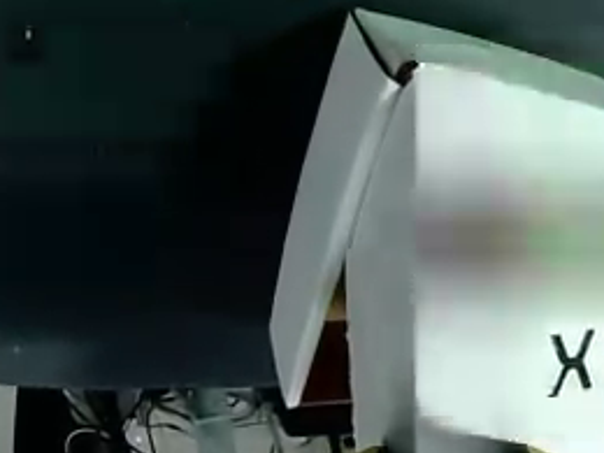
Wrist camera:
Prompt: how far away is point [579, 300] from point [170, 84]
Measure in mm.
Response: About 132 mm

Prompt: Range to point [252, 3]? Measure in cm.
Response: About 12.0 cm

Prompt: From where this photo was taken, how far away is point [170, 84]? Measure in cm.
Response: About 13.3 cm

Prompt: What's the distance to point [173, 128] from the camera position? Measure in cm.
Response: About 14.3 cm

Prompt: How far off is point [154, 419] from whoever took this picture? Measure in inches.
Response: About 46.9 in

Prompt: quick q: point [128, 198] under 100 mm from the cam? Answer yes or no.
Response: No

